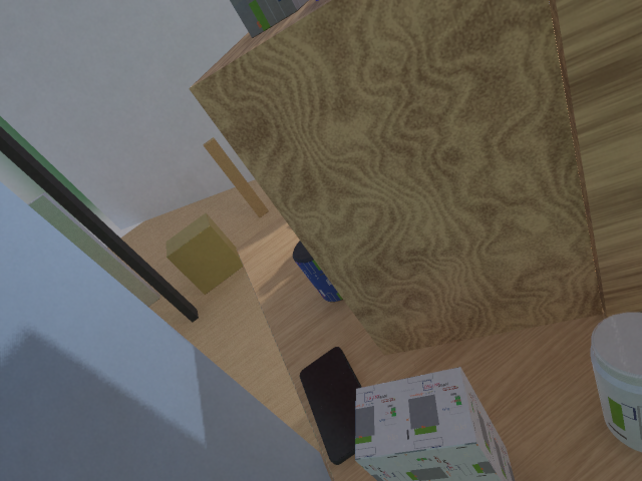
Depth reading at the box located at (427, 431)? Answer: 28.8 centimeters
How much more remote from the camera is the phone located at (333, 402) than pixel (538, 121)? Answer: 21.4 centimeters
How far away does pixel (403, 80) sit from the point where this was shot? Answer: 30.4 centimeters
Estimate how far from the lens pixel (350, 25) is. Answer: 28.4 centimeters
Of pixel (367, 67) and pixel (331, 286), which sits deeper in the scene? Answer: Pixel (331, 286)
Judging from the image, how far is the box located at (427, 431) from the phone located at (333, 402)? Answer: 25.7 centimeters
